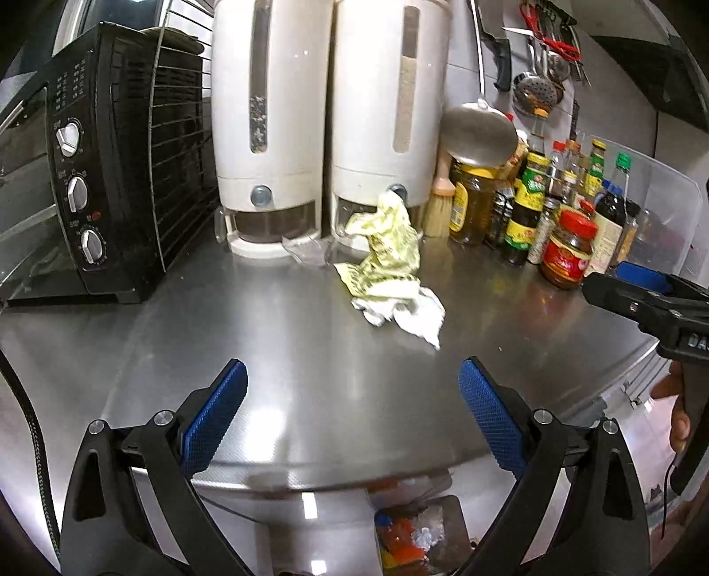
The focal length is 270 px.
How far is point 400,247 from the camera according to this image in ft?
0.915

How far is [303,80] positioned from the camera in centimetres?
25.0

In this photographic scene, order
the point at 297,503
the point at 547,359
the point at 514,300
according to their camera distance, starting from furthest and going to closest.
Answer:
the point at 514,300
the point at 547,359
the point at 297,503

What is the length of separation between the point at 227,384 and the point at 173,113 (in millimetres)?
376

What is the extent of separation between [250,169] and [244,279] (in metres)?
0.137

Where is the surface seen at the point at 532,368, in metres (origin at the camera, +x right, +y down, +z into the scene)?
(0.175, 0.082, 0.219)

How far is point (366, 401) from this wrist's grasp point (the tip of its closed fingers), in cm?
8.5

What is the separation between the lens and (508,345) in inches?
9.73

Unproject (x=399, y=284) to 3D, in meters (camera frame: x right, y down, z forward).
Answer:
(0.043, -0.002, 0.257)

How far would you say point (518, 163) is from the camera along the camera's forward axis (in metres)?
0.360

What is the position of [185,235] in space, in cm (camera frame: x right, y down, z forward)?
(-27.8, -8.4, 38.1)

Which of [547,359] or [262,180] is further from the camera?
[262,180]

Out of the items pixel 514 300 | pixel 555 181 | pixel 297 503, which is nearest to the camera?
pixel 297 503

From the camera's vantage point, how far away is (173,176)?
308mm

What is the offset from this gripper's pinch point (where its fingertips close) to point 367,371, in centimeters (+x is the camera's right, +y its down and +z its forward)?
(1.1, 3.7, 9.0)

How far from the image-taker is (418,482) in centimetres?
14.1

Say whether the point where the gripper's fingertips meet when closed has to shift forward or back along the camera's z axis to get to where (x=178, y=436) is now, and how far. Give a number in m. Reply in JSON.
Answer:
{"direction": "back", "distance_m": 0.072}

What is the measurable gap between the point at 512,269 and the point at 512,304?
10.5cm

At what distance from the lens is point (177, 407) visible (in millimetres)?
168

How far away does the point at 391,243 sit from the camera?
0.920 ft

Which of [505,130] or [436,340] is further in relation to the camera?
[505,130]

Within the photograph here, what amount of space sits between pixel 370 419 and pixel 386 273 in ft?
0.454

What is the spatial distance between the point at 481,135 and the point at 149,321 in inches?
19.60

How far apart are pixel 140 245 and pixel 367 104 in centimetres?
32.7

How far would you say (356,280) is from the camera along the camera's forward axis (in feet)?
0.999

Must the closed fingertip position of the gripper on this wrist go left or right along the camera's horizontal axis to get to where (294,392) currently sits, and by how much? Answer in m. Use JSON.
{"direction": "left", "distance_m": 0.046}
